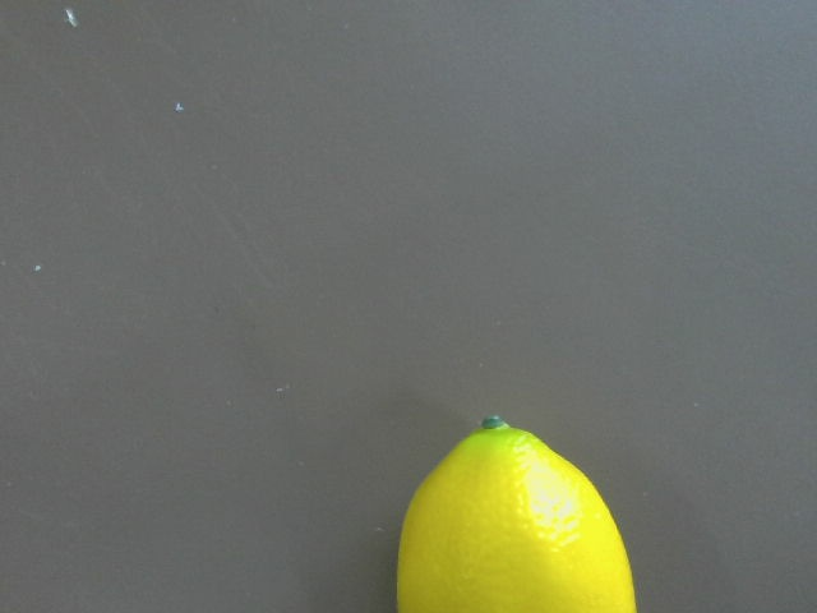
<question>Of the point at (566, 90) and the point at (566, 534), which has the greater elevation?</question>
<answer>The point at (566, 534).</answer>
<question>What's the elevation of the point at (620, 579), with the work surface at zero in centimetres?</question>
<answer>~5.0 cm.</answer>
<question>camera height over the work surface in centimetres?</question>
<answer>~21.2 cm.</answer>
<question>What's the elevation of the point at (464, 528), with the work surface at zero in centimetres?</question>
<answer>~5.3 cm.</answer>
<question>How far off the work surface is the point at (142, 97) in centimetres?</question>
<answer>~0.0 cm.</answer>
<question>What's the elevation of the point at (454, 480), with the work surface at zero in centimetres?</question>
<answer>~4.4 cm.</answer>
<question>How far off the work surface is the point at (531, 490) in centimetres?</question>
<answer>~5.1 cm.</answer>
